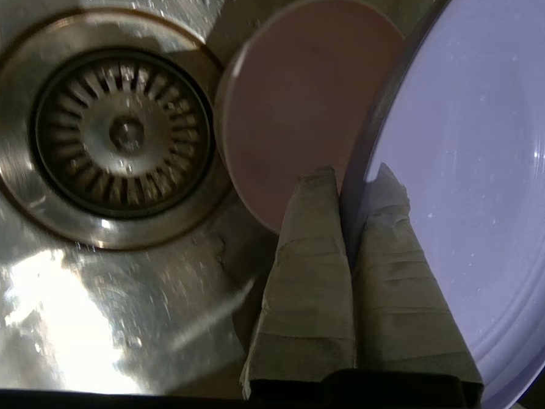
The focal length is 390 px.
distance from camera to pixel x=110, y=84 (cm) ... 20.0
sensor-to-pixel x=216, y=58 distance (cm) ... 23.4
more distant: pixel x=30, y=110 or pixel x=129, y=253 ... pixel x=129, y=253
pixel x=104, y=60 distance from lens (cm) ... 19.8
